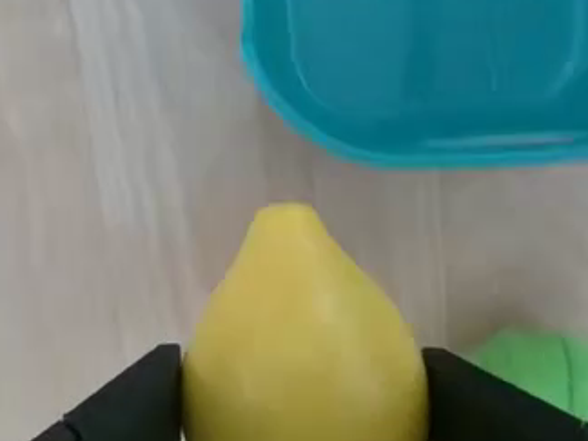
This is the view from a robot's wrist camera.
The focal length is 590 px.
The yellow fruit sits 18 millimeters from the gripper's fingertips.
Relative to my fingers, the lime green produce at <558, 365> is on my right.
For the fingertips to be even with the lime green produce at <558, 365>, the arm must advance 29 millimeters.
